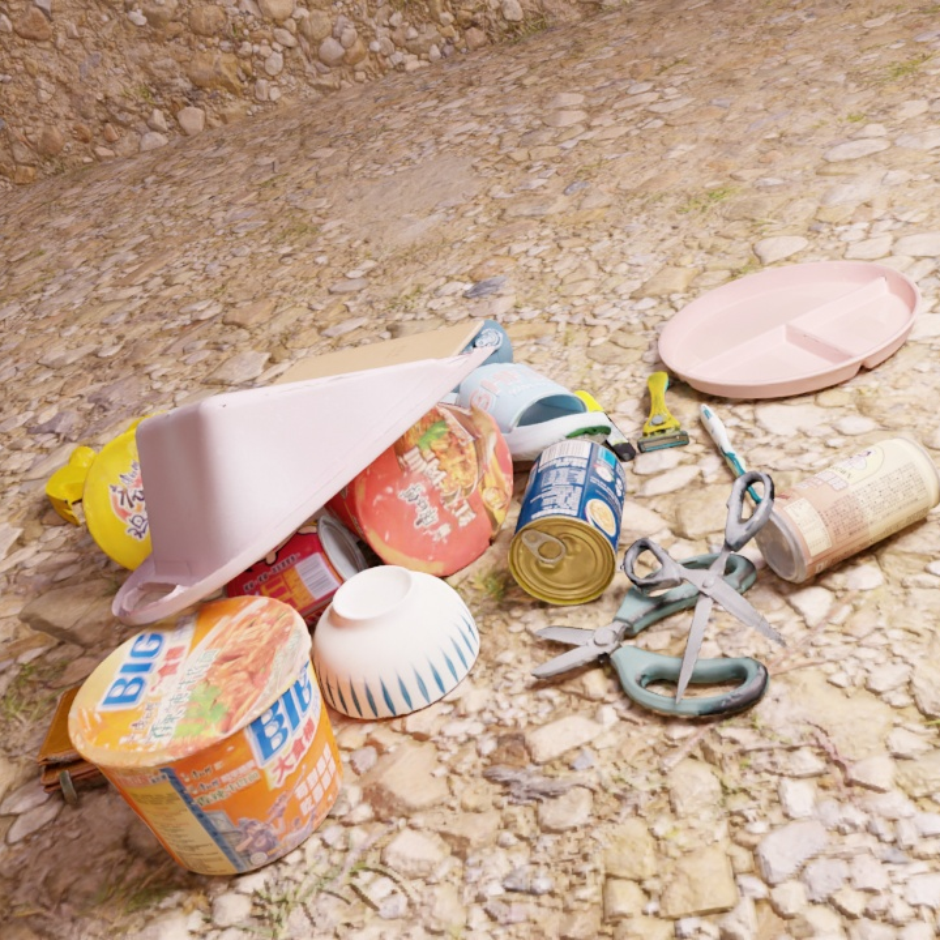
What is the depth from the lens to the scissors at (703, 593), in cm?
75.6
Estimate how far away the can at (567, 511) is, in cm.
87.0
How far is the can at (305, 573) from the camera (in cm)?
89.7
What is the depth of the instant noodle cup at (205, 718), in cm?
73.7
